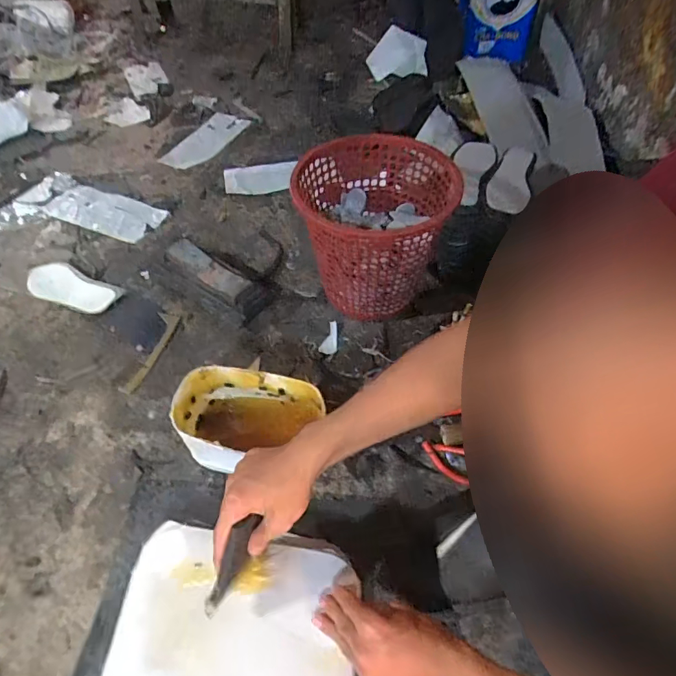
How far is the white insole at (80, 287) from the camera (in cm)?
90.7
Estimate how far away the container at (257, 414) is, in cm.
64.6
